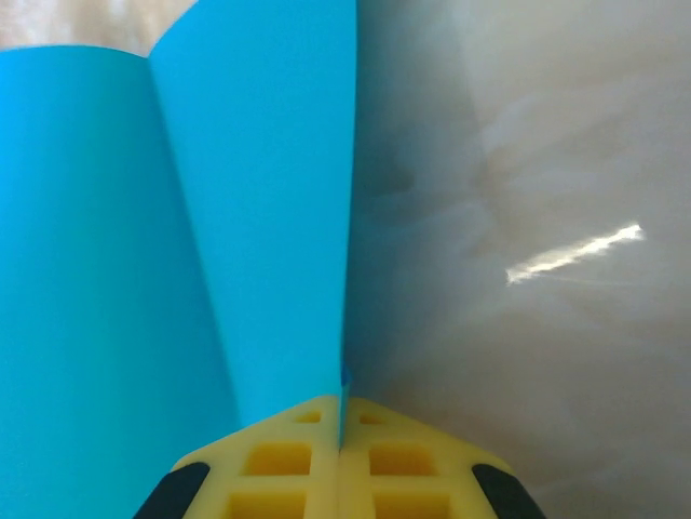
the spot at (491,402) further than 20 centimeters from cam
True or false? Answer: False.
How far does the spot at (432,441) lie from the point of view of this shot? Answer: Approximately 7.1 centimeters.
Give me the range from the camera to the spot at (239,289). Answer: Approximately 11.4 centimeters.
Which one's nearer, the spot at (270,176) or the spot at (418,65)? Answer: The spot at (418,65).
